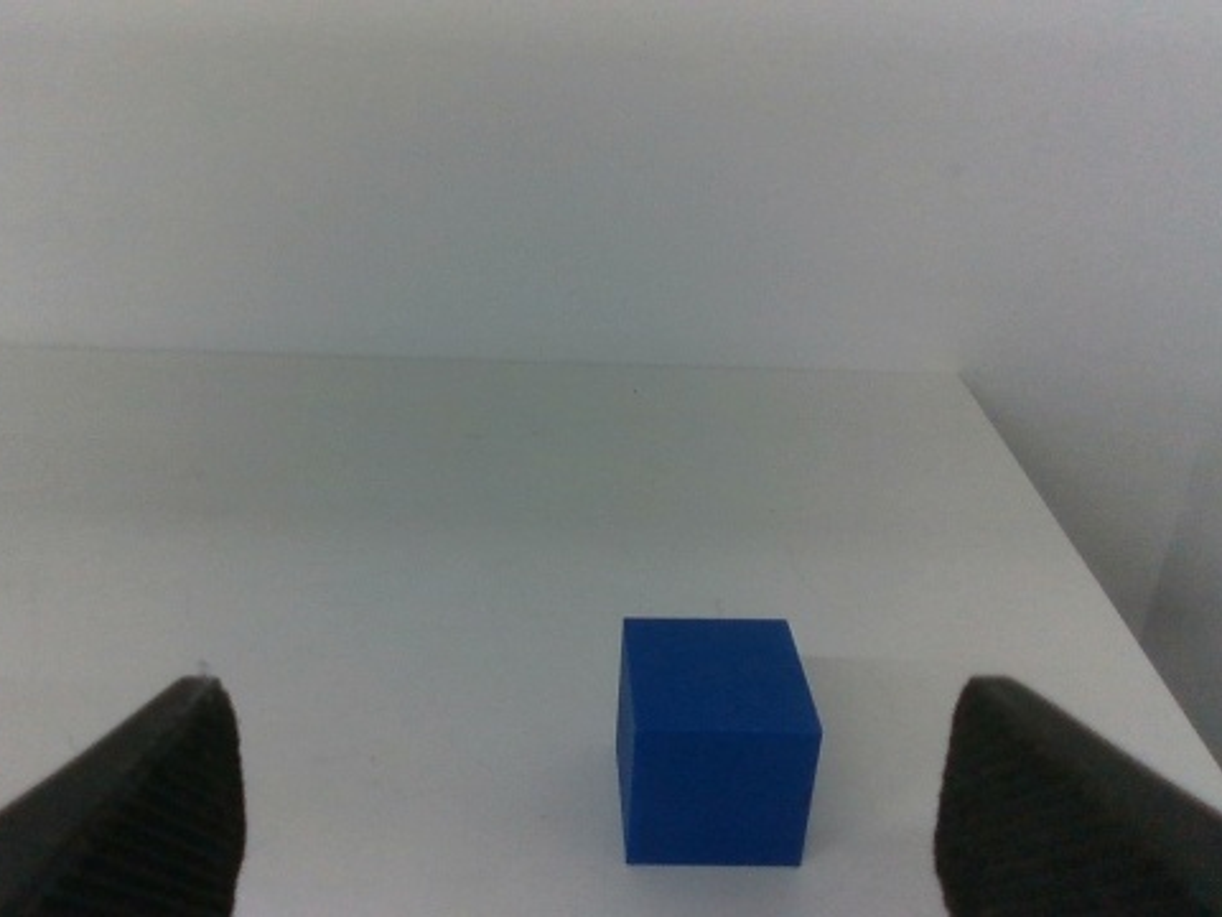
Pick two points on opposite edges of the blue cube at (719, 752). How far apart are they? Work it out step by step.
True span ≈ 6.8 cm
Edges: (719, 620), (719, 864)
Apparent span = 864 - 620 = 244 px
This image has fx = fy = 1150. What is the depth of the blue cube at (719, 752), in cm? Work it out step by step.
Distance = focal length * true span / apparent span = 1150 * 6.8 / 244 = 32.0 cm
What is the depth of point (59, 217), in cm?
61.9
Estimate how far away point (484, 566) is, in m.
0.464
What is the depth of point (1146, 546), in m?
0.683
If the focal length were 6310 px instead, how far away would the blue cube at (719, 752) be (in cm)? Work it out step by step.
Distance = focal length * true span / apparent span = 6310 * 6.8 / 244 = 175.9 cm
